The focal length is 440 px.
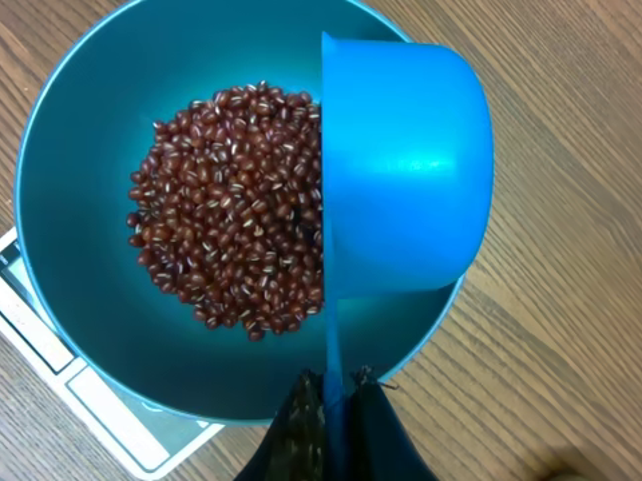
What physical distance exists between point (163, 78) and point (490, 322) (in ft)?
0.753

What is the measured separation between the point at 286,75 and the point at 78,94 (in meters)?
0.091

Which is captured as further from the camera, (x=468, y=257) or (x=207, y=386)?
(x=207, y=386)

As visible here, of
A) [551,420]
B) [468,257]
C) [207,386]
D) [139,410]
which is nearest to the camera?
[468,257]

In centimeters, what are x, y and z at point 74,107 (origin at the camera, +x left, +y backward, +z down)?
(9.4, -17.1, -5.1)

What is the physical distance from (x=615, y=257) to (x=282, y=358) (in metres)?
0.231

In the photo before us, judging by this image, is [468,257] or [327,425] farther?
[468,257]

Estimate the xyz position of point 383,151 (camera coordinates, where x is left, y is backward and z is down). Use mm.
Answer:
(-16, -113, -23)

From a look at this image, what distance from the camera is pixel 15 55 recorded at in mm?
258

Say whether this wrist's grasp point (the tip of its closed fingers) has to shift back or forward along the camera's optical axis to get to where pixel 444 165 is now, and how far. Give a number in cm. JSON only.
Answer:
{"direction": "forward", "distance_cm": 2.1}

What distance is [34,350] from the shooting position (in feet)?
0.789

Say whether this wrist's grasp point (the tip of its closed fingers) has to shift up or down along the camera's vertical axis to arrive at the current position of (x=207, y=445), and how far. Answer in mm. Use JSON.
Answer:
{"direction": "down", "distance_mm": 86}

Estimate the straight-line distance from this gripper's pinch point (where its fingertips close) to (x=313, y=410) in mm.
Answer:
24

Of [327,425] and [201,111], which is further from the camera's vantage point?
[201,111]

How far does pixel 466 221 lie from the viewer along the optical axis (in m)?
0.121

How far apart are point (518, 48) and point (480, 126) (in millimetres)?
201

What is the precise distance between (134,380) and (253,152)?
0.355ft

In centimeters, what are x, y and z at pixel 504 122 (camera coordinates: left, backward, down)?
(-12.0, -27.4, -7.7)

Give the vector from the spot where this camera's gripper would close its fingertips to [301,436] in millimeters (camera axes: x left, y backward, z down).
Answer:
(9, 30, -5)

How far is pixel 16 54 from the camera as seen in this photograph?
258mm

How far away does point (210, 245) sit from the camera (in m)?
0.201

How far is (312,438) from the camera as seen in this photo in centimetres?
6.4

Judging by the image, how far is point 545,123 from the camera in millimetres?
275

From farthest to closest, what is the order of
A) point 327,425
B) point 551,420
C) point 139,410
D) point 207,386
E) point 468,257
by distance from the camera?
point 551,420
point 139,410
point 207,386
point 468,257
point 327,425

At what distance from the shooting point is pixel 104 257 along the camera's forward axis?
195 millimetres

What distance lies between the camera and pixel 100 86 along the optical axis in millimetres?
177
